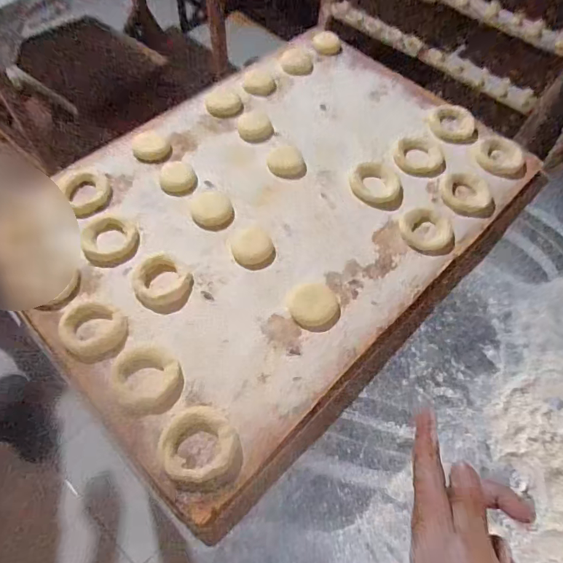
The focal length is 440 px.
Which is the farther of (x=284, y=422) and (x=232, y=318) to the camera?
(x=232, y=318)

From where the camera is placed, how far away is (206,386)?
16.53 inches

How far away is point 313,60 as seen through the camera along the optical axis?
0.674 meters

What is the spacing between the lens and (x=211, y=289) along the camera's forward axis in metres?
0.477

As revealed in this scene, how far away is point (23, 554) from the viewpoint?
1.159 metres

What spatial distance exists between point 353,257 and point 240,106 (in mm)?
290

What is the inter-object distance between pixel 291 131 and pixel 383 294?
274mm

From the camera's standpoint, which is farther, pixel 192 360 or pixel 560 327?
pixel 560 327

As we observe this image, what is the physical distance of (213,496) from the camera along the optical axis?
36.6cm

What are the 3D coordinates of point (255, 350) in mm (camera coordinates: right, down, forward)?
(-26, 69, 441)

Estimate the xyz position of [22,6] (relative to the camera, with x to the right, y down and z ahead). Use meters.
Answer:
(-0.688, -0.730, 1.165)

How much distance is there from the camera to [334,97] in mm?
637

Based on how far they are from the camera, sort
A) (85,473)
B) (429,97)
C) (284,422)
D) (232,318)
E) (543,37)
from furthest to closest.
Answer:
(543,37)
(85,473)
(429,97)
(232,318)
(284,422)

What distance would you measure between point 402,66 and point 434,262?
149.4 centimetres

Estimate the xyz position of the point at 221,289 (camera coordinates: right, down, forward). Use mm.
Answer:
(-65, 9, 477)

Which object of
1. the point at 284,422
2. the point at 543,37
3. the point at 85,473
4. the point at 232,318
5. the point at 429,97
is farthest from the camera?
the point at 543,37

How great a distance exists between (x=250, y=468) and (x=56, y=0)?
141.8 cm

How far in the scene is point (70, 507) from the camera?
1160 mm

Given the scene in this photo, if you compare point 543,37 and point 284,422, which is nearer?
point 284,422

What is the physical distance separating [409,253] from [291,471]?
0.876 feet

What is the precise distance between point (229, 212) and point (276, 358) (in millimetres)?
192

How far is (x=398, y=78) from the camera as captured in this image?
670 mm

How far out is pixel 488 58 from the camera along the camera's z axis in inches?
58.50
